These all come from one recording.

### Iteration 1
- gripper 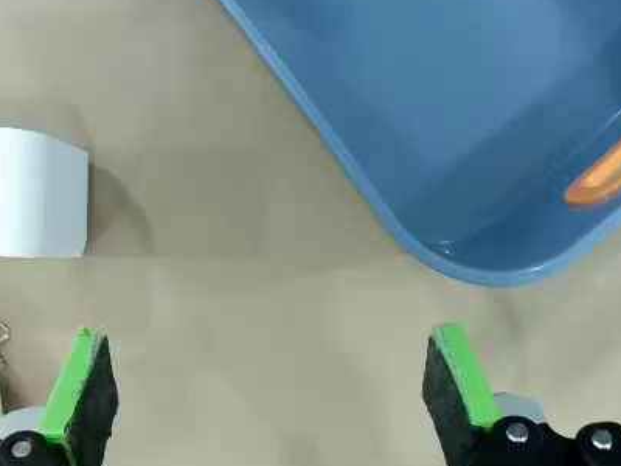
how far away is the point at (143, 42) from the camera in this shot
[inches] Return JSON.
{"estimate_in": 9.6}


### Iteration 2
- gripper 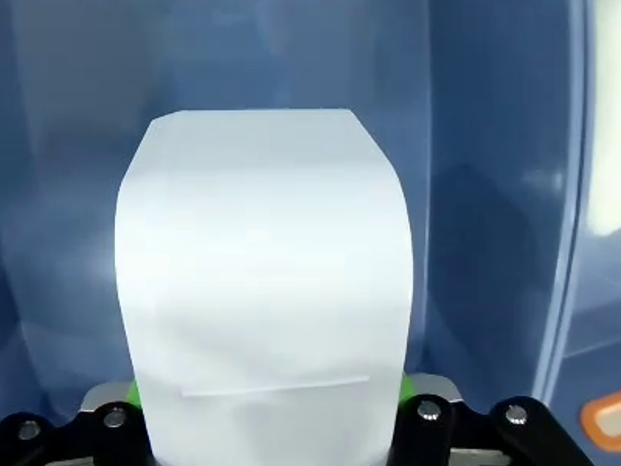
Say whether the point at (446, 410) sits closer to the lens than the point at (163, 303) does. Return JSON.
{"estimate": false}

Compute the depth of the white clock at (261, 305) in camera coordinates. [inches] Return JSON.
{"estimate_in": 3.4}

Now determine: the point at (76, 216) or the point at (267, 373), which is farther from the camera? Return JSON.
{"estimate": "point at (76, 216)"}

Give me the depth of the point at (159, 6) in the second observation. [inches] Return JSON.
{"estimate_in": 7.4}


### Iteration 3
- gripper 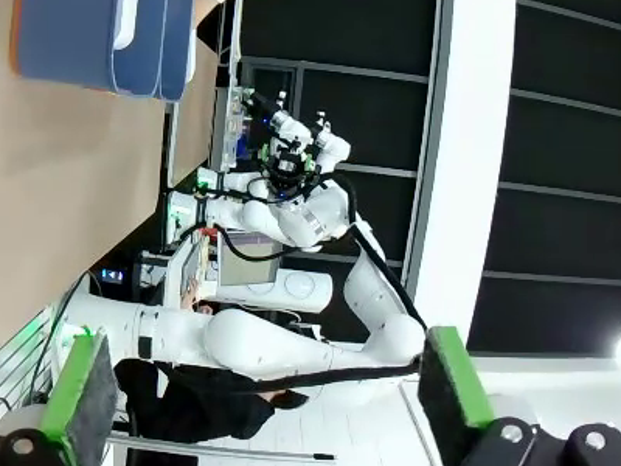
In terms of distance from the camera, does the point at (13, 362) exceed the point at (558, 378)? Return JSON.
{"estimate": false}

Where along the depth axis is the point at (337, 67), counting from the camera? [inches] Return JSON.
{"estimate_in": 164.2}

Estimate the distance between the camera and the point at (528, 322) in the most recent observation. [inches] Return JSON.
{"estimate_in": 178.3}

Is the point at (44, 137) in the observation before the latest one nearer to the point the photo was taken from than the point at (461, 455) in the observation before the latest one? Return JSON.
{"estimate": false}


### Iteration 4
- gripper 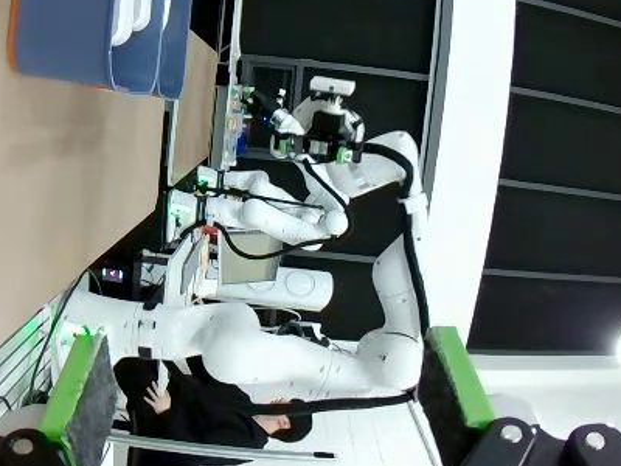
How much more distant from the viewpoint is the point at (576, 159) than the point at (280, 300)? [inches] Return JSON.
{"estimate_in": 47.3}

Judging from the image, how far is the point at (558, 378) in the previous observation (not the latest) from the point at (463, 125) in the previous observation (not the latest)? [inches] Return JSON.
{"estimate_in": 87.4}

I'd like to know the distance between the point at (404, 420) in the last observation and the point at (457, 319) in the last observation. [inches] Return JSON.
{"estimate_in": 41.5}

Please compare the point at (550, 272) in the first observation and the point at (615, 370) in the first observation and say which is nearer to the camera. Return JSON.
{"estimate": "point at (550, 272) in the first observation"}

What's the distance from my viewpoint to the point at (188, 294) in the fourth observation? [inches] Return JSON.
{"estimate_in": 94.4}

